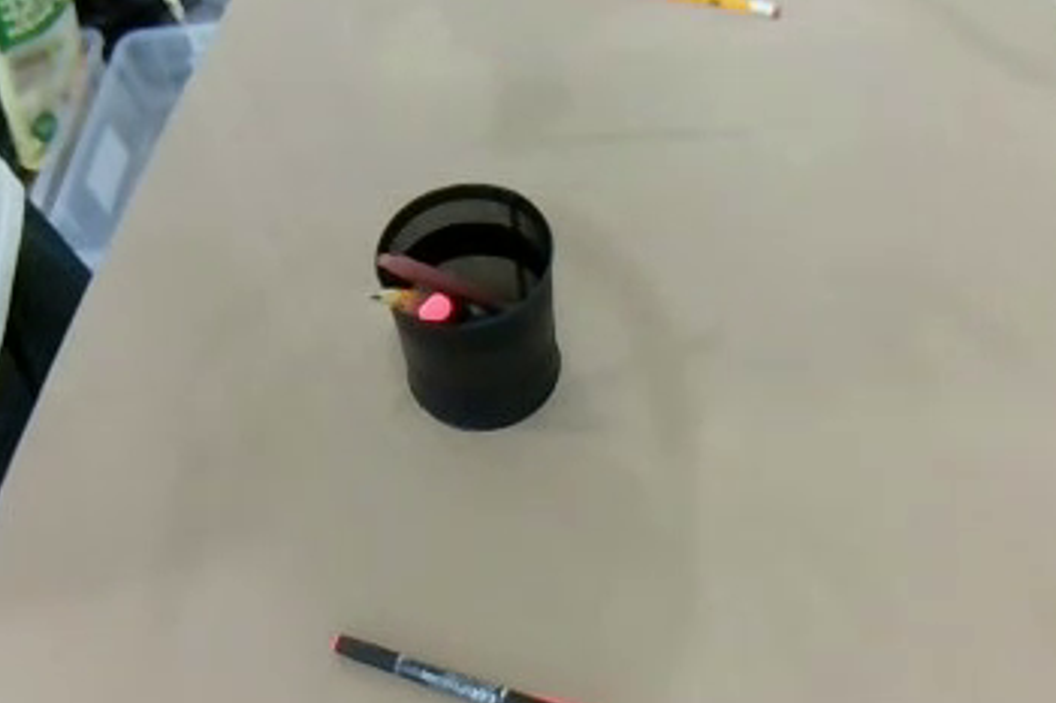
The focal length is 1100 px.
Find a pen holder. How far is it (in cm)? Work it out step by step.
Location: (481, 366)
Endpoints: (451, 187), (507, 424)
Apparent size = √((507 - 451)² + (424 - 187)²) = 244 px
True size ≈ 12.4 cm
Distance from the camera = focal length · true size / apparent size = 1100 · 12.4 / 244 = 55.9 cm
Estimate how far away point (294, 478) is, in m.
0.574
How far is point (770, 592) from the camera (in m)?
0.514
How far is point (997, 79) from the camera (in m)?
0.629
